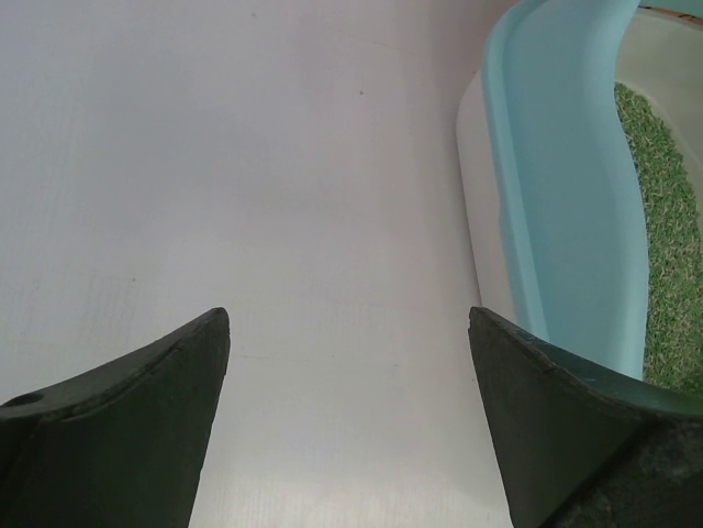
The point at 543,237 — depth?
11.3 in
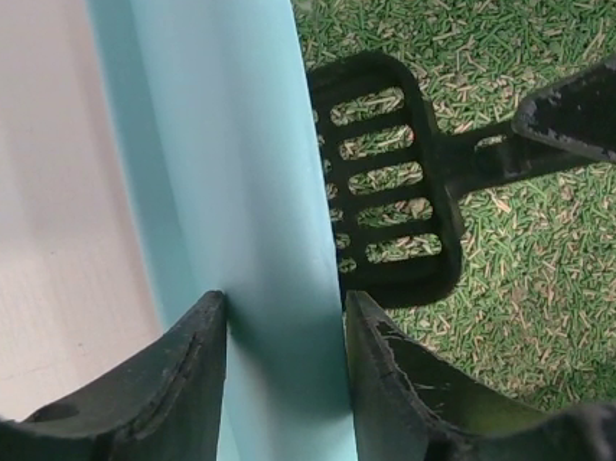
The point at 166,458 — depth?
2.9 in
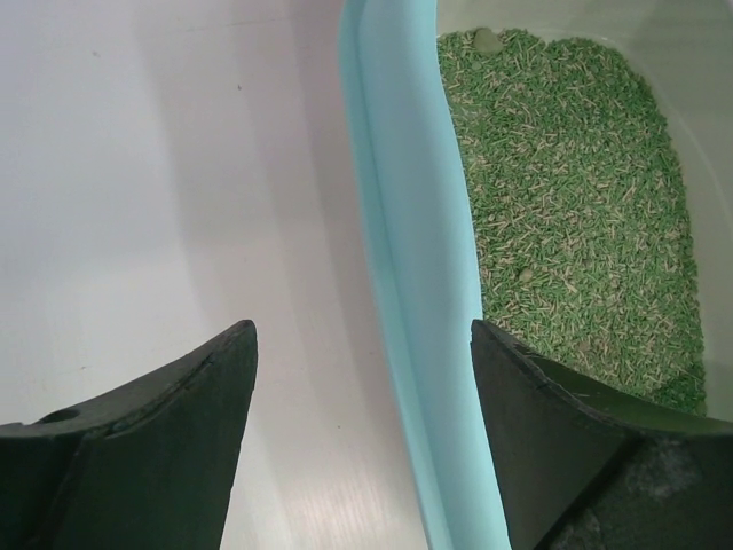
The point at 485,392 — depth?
5.2 in
